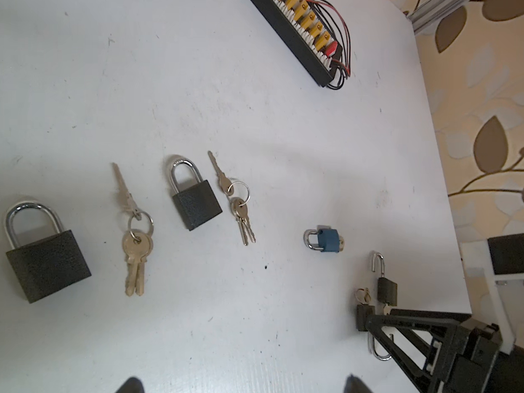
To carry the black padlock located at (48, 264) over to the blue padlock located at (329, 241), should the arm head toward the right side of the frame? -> Yes.
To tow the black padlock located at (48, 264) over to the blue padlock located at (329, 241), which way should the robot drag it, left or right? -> Right.
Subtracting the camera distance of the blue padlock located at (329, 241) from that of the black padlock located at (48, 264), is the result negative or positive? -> Negative.
